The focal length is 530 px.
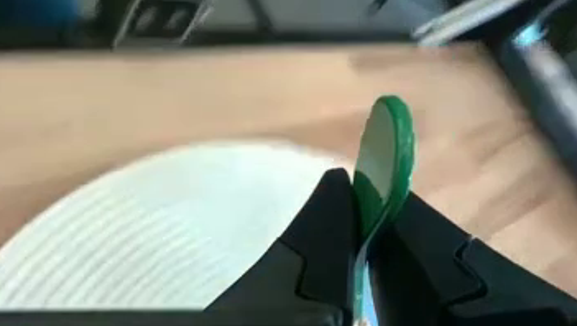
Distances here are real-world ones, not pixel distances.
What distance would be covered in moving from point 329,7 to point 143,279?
1922 millimetres

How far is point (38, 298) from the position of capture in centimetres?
22.2

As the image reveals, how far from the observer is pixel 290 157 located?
338 millimetres

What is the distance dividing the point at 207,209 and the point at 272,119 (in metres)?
0.088

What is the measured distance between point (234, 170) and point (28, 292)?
122 millimetres

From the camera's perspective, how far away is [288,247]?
0.074 m

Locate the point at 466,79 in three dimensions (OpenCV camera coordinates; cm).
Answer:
(18.1, -8.5, 53.3)

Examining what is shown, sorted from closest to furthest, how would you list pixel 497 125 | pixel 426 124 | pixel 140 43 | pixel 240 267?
pixel 240 267, pixel 140 43, pixel 426 124, pixel 497 125

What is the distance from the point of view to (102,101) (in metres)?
0.284

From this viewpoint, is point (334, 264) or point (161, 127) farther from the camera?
point (161, 127)

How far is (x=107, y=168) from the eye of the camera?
267mm

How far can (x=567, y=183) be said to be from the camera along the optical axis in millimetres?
544

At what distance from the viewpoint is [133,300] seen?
24.3 cm

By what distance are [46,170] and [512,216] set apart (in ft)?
1.197

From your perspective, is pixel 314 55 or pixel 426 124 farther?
pixel 426 124

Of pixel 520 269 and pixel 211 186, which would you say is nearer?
pixel 520 269

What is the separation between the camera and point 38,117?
26.1 cm

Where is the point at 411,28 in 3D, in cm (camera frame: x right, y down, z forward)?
(12.4, -13.5, 52.4)

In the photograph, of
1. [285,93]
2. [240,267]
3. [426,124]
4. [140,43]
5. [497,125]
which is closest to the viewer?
[240,267]

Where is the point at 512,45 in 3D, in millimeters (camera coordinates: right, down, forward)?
(257, -134, 592)

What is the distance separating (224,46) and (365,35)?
16.3cm

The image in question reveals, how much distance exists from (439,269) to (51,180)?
222mm

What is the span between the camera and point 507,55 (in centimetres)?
58.2
